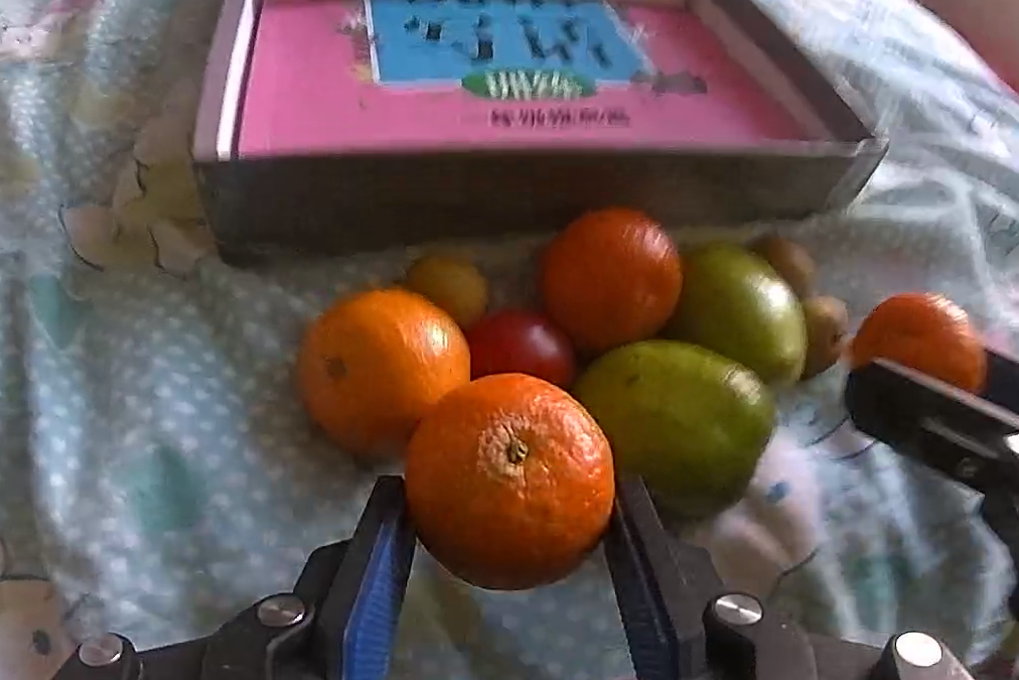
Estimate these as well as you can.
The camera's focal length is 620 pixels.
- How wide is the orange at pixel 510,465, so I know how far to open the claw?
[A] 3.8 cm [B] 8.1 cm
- A
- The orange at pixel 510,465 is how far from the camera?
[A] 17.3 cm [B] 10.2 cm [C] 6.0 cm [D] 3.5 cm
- B
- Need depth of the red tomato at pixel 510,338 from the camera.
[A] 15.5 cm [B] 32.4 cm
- A
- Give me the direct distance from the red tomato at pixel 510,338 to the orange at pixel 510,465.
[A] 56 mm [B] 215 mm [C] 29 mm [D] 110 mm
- A
